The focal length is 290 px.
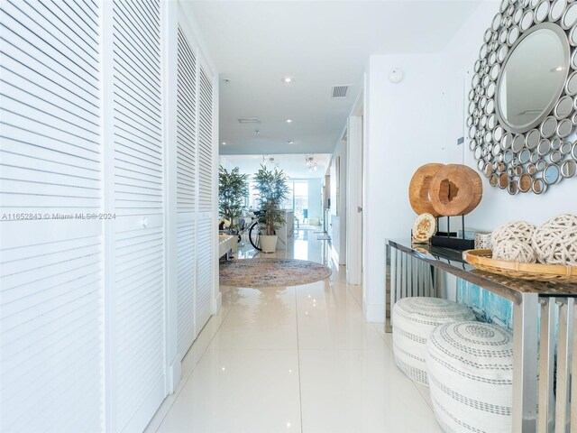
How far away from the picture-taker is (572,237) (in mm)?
940

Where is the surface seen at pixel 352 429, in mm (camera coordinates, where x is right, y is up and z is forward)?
(297, -997, 1369)

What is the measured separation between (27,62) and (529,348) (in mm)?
1601

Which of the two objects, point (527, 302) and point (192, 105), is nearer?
point (527, 302)

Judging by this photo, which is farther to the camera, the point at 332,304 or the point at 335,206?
the point at 335,206

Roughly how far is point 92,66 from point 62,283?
71cm

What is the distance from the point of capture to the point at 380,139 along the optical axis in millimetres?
2686

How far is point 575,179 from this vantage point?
1268 mm

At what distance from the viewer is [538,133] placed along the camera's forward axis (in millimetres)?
1415

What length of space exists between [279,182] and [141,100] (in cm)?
550

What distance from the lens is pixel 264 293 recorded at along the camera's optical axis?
11.7ft

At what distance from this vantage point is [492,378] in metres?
1.16

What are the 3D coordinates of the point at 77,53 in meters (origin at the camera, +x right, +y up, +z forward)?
(-0.65, 0.50, 0.91)

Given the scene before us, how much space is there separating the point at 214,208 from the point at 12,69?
2147 millimetres

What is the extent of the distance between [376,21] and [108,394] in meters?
2.66

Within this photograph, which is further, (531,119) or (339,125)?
(339,125)

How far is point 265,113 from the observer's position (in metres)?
4.20

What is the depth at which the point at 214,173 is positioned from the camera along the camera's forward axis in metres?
2.80

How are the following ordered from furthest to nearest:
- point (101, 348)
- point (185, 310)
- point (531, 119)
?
1. point (185, 310)
2. point (531, 119)
3. point (101, 348)

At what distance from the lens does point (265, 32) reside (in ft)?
7.37

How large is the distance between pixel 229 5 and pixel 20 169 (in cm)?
182

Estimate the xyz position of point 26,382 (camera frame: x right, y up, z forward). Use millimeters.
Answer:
(-654, -413, 731)

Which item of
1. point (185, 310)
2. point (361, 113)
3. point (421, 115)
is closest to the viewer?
point (185, 310)
